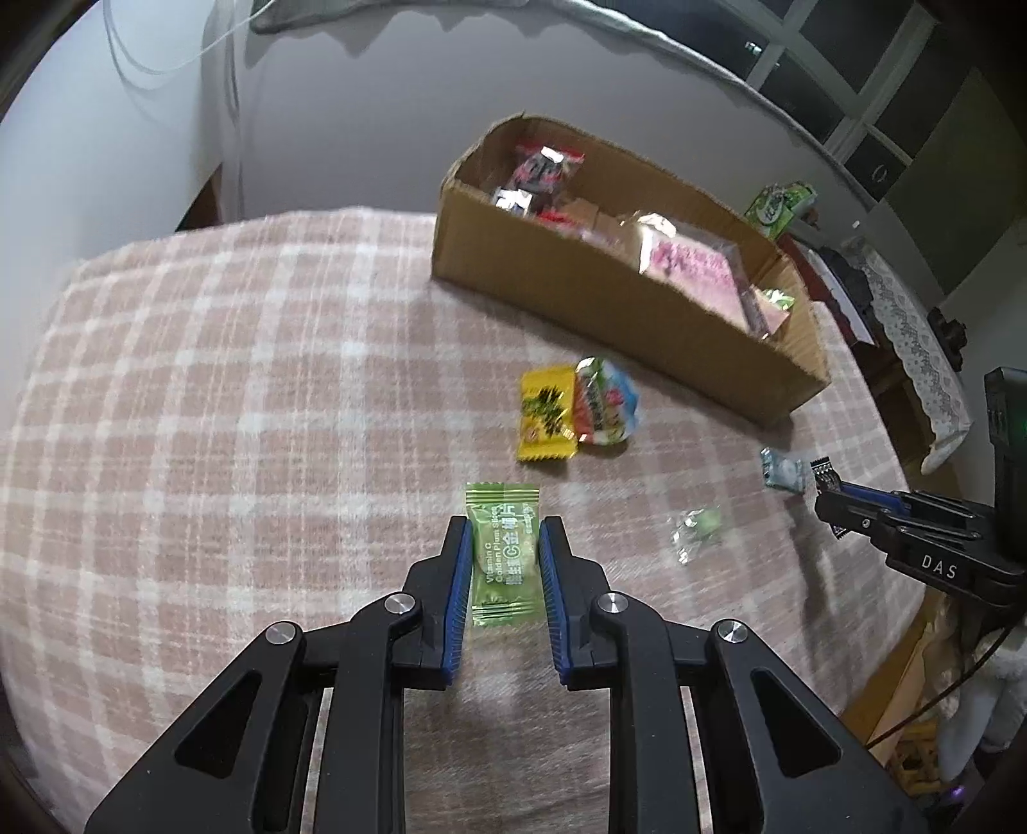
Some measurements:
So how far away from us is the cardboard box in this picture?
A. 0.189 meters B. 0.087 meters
A
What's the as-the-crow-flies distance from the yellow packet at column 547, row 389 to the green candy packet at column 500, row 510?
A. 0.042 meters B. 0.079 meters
B
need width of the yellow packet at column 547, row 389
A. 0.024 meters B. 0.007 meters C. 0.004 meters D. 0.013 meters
A
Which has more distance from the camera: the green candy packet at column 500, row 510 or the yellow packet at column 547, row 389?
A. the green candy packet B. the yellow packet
B
